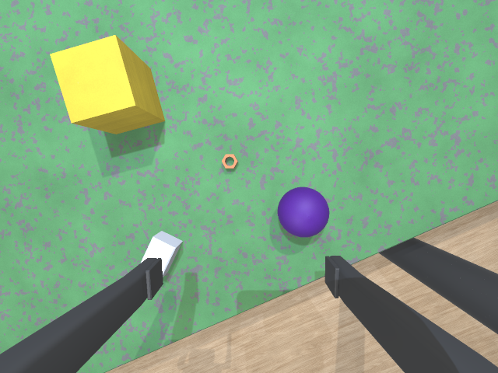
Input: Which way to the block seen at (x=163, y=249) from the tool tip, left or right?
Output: left
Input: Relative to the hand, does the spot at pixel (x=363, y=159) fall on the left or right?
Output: right
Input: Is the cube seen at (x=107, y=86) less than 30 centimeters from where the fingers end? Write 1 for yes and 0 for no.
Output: 1
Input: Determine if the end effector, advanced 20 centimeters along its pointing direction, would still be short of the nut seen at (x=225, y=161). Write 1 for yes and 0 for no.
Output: 0
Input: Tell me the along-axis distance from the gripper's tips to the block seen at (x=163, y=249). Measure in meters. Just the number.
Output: 0.053
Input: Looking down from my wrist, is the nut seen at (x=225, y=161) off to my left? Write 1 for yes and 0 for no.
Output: 1
